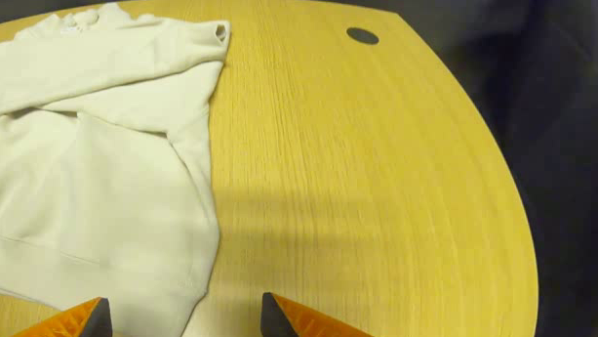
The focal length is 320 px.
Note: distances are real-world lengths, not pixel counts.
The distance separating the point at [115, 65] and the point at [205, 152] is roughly 18.7 centimeters.
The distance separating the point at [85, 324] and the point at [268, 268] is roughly 15.4 centimeters.
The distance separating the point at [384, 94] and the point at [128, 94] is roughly 31.6 centimeters.
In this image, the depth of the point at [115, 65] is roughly 31.3 centimeters.
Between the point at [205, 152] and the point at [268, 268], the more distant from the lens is the point at [205, 152].
